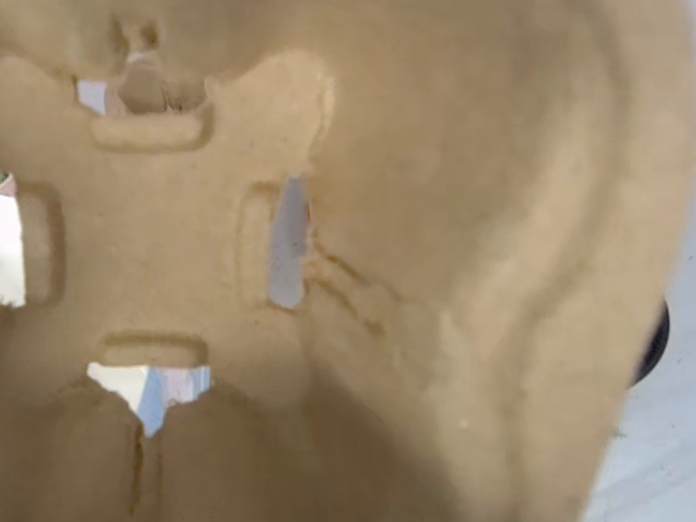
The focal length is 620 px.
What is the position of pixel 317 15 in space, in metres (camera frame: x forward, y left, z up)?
(0.067, 0.004, 0.023)

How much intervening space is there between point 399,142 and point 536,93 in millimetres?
14

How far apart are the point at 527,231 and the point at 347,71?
2.5 cm

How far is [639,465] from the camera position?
463 mm

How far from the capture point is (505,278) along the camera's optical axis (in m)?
0.072

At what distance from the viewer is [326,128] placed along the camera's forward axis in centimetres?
8.1

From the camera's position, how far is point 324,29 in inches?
2.74

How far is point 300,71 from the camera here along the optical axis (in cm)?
7.6

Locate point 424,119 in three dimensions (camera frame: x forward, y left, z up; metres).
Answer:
(0.072, -0.007, 0.014)

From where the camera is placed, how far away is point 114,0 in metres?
0.056

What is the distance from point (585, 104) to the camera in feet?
0.216

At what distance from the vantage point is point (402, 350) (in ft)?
0.261

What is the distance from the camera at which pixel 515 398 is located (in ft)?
0.249

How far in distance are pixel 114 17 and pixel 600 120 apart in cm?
4.5

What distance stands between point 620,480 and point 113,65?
0.461 meters

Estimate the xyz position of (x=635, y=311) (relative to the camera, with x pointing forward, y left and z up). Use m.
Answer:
(0.072, -0.026, -0.005)
